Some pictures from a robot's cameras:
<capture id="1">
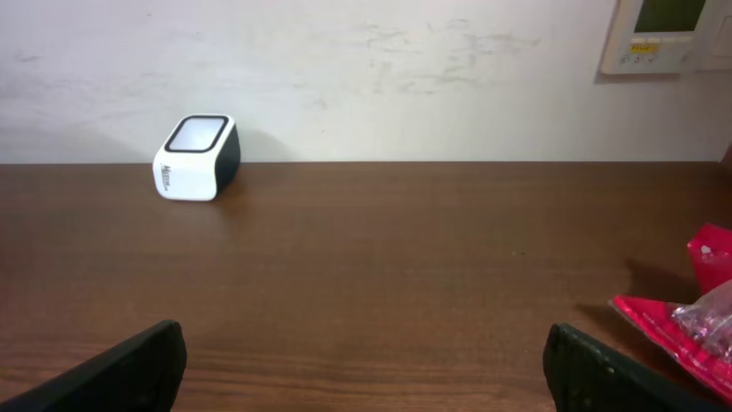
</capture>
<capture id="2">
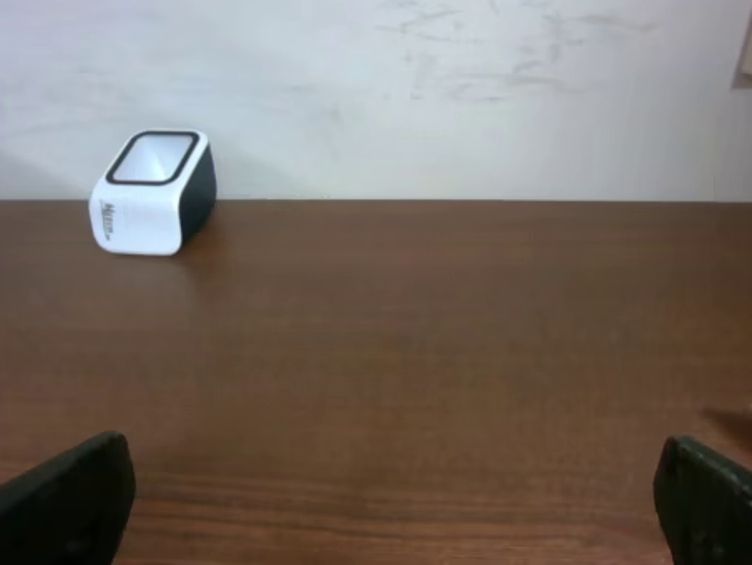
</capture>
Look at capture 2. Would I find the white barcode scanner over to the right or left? left
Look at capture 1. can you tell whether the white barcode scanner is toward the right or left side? left
